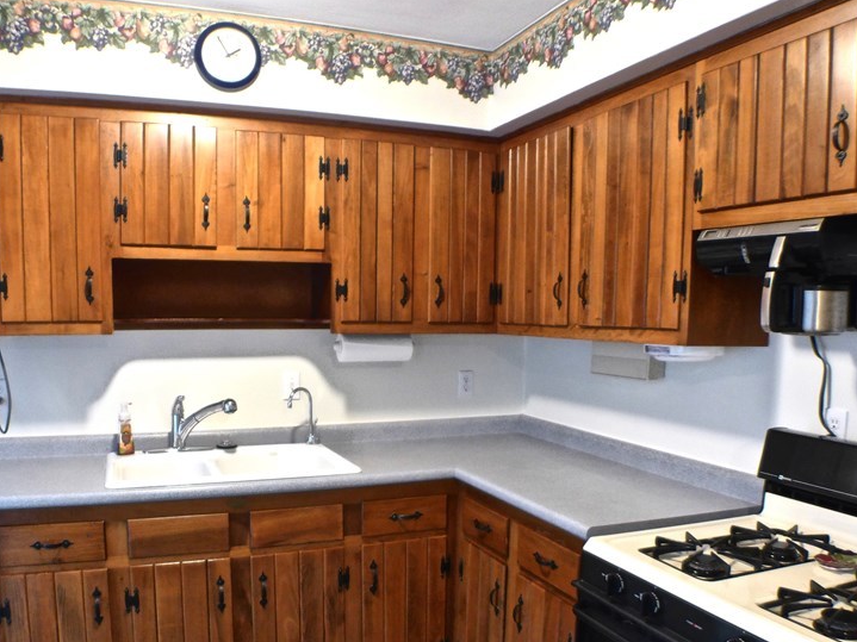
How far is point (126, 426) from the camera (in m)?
2.96
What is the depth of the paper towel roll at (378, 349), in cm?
312.8
